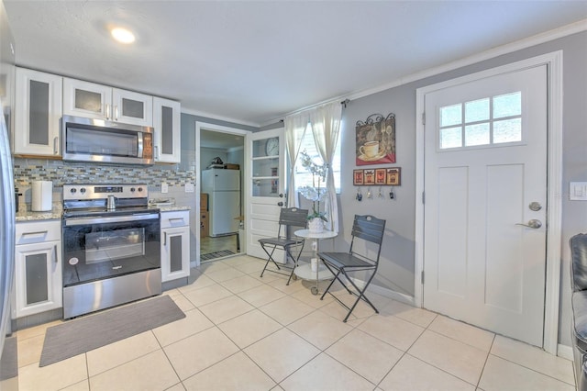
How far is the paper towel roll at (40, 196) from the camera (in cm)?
230.5
